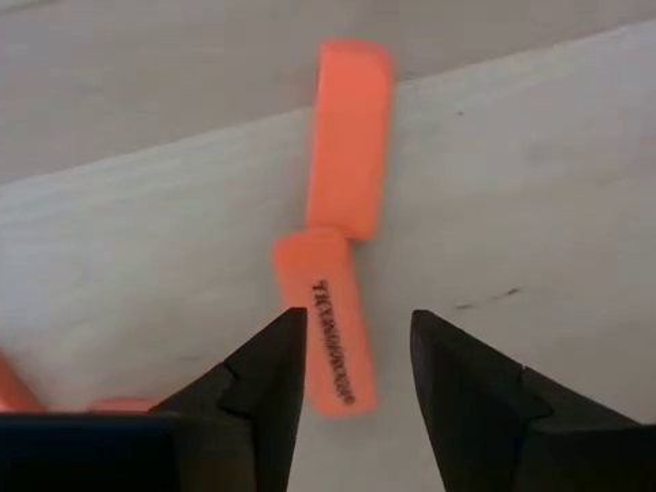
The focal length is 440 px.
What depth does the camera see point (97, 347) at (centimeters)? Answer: 14.0
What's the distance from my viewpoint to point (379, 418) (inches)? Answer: 5.9
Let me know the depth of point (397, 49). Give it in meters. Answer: 0.137
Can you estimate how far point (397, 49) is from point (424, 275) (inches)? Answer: 2.8
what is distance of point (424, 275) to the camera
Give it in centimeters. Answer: 14.5
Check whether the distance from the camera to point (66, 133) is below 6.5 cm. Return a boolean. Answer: false
